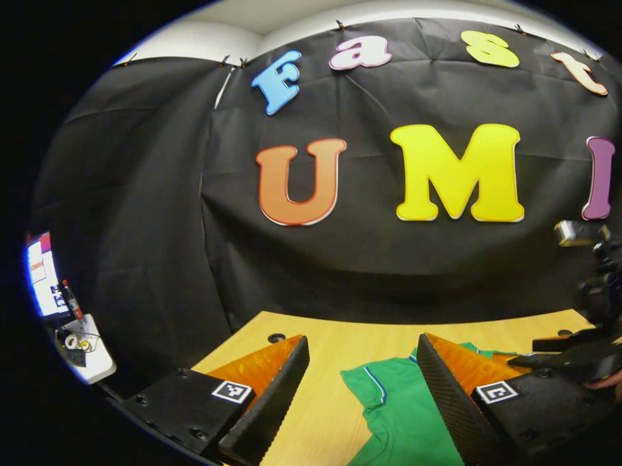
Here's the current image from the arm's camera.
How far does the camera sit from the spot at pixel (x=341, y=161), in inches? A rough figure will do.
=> 18 inches
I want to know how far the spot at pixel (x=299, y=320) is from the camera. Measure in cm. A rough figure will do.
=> 54 centimeters
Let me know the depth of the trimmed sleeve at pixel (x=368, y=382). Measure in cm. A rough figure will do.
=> 28 centimeters
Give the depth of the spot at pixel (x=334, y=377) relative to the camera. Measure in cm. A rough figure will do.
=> 31 centimeters
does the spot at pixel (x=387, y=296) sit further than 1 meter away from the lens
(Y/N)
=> N
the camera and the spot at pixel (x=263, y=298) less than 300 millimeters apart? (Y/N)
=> N
